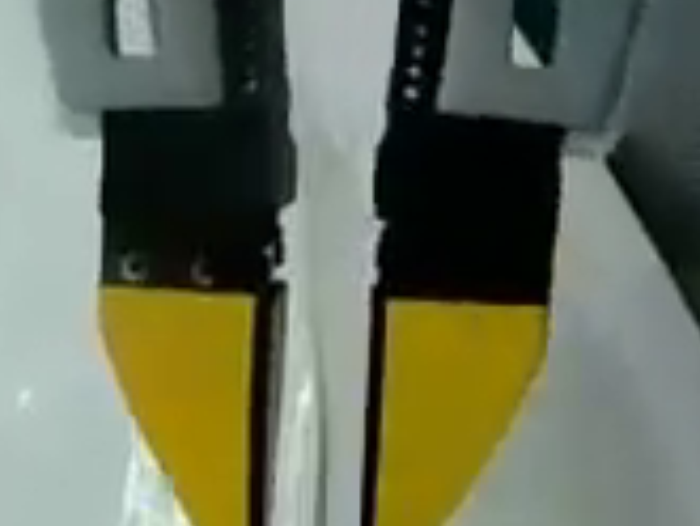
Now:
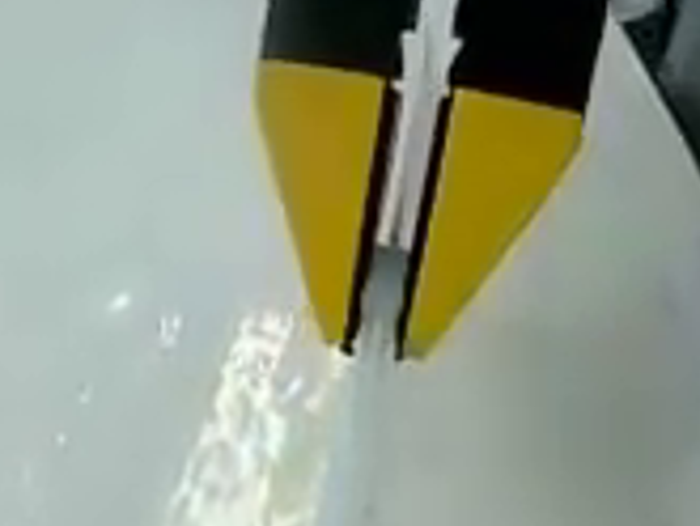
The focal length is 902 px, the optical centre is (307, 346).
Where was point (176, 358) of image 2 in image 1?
[121, 441]
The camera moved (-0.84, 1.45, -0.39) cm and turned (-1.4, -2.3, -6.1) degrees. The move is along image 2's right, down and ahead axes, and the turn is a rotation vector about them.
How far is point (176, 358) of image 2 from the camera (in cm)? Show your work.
Same point in image 1: (121, 441)
Lens distortion: small
Without the rotation = (121, 441) rotated by (1.4, 2.3, 6.1) degrees = (151, 400)
Shift in y = 400 − 358 = 42 px
Pixels from centre = 400 − 346 = 54 px
Depth = (focal length × move down − pixels from centre × move ahead) / shift = (902 × 1.45 − 54 × (-0.39)) / 42 = (1307.9 − (-21.06)) / 42 = 1328.96 / 42 = 31.6 cm
